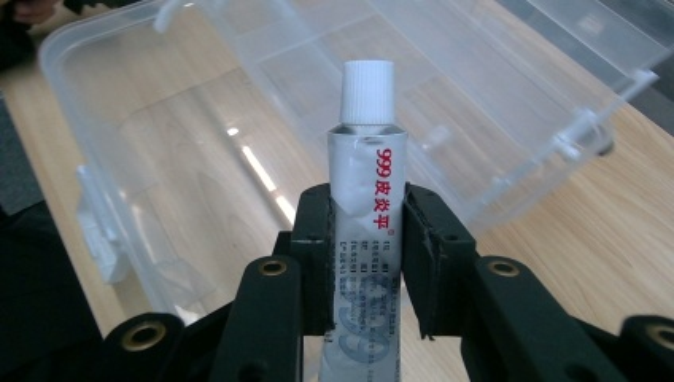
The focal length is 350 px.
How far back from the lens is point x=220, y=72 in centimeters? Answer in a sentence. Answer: The range from the camera to point x=220, y=72 is 39.7cm.
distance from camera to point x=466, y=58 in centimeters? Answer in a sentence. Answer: By my estimate, point x=466, y=58 is 43.7cm from the camera.
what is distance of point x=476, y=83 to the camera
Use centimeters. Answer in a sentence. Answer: The camera is separated from point x=476, y=83 by 41.8cm.
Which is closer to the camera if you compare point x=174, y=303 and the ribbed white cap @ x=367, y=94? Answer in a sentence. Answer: Comparing how far point x=174, y=303 and the ribbed white cap @ x=367, y=94 are from the camera, the nearer is the ribbed white cap @ x=367, y=94.
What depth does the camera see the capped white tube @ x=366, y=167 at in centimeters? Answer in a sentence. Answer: The photo places the capped white tube @ x=366, y=167 at a depth of 8.7cm.
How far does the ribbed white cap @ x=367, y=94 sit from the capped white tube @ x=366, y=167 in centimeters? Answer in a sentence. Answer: A straight line from the capped white tube @ x=366, y=167 to the ribbed white cap @ x=367, y=94 would be 1.9cm long.
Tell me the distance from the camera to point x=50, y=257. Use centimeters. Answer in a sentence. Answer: Point x=50, y=257 sits 32.1cm from the camera.
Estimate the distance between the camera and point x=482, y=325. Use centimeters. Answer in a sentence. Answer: The depth at point x=482, y=325 is 6.7cm.
